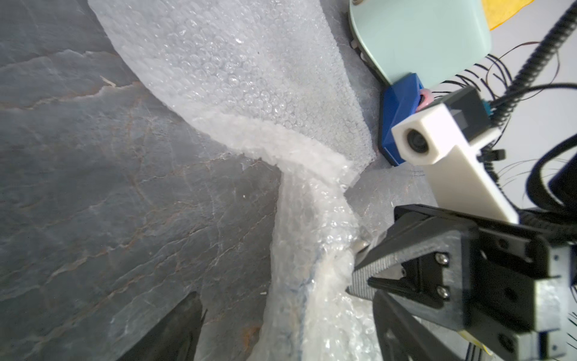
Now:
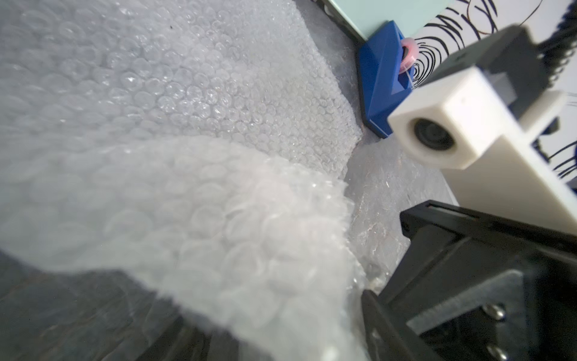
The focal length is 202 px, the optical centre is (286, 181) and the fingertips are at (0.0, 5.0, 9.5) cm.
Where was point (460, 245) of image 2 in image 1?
[428, 220]
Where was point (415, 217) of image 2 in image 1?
[404, 208]
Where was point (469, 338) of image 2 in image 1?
[427, 288]
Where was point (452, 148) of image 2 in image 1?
[427, 150]
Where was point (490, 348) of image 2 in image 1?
[438, 290]
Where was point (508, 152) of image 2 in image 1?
[459, 161]
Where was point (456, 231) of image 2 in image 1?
[428, 214]
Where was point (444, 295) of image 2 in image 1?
[410, 243]
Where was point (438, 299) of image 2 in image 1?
[406, 245]
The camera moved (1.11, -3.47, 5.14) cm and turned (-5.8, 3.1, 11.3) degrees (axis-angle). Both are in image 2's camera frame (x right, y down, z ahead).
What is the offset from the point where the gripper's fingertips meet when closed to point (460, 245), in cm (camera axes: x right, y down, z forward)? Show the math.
Match in image 1: (428, 220)
Lens distortion: small
Corrected for the turn = (428, 220) rotated by (5.8, -3.1, -11.3) degrees = (414, 172)
Disparity in y = 172 - 245 = -73 px
Pixels from centre = 172 - 181 = -9 px
Depth = (focal length × move down - pixels from centre × move ahead) / disparity = (202 × (-3.47) - (-9) × 5.14) / (-73) = (-700.94 - (-46.26)) / (-73) = -654.68 / (-73) = 9.0 cm
Right of the camera ≈ 7.8 cm
Down from the camera ≈ 2.6 cm
From the fingertips = (right, down, depth) - fingertips = (7.8, 2.6, 9.0) - (0.0, 5.0, 9.5) = (7.8, -2.4, -0.5) cm
Between the fingers? no
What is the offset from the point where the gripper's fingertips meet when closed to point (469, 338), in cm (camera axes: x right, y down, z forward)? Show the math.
Match in image 1: (427, 288)
Lens distortion: small
Corrected for the turn = (427, 288) rotated by (5.8, -3.1, -11.3) degrees = (421, 234)
Disparity in y = 234 - 338 = -104 px
Pixels from centre = 234 - 181 = 53 px
Depth = (focal length × move down - pixels from centre × move ahead) / disparity = (202 × (-3.47) - 53 × 5.14) / (-104) = (-700.94 - 272.42) / (-104) = -973.36 / (-104) = 9.4 cm
Right of the camera ≈ 8.5 cm
Down from the camera ≈ 6.8 cm
From the fingertips = (right, down, depth) - fingertips = (8.5, 6.8, 9.4) - (0.0, 5.0, 9.5) = (8.5, 1.8, -0.1) cm
Between the fingers? no
